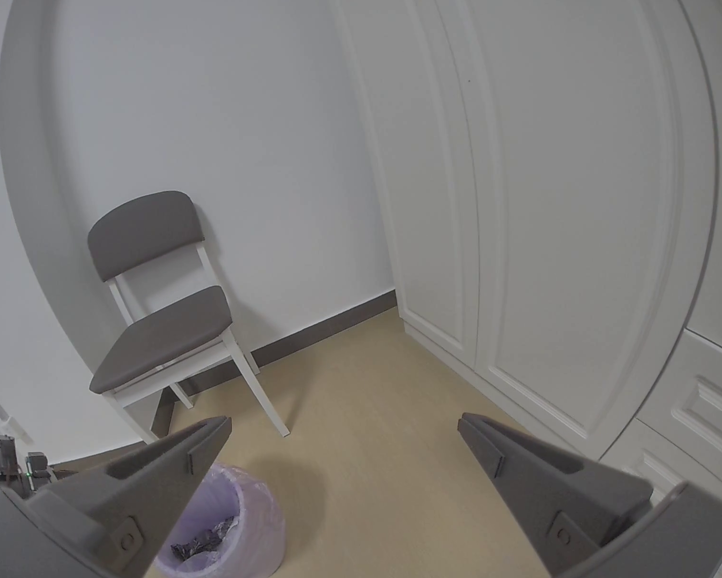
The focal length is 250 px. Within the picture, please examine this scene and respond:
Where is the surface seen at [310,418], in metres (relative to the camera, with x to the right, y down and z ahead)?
(-0.156, 0.416, 0.722)

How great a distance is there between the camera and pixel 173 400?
84.0cm

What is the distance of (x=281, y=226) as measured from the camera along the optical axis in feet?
2.876

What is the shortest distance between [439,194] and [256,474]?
0.879 m

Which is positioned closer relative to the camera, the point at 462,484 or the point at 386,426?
the point at 462,484

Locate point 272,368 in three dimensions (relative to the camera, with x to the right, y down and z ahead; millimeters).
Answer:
(-374, 338, 982)

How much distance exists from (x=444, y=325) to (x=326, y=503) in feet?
1.926

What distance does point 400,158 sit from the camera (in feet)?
2.024

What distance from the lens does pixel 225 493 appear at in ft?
1.146

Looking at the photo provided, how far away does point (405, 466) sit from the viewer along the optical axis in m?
0.534

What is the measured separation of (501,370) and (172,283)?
3.519 ft

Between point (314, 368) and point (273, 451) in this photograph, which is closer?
point (273, 451)

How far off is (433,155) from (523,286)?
0.337 metres

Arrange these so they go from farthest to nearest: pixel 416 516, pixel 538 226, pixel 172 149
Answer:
pixel 172 149 → pixel 416 516 → pixel 538 226

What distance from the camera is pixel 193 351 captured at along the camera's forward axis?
48.5 cm

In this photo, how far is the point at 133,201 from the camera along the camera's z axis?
1.866ft

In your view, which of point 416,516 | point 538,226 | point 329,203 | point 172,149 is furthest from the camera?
point 329,203

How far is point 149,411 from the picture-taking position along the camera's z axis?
0.653m

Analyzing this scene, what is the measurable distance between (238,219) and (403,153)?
0.590 metres

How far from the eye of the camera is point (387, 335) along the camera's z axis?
1049 mm

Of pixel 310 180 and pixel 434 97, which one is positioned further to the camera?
pixel 310 180

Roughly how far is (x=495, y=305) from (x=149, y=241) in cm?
98.6

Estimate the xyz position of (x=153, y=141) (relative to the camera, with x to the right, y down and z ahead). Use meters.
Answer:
(-0.670, -0.495, 0.575)
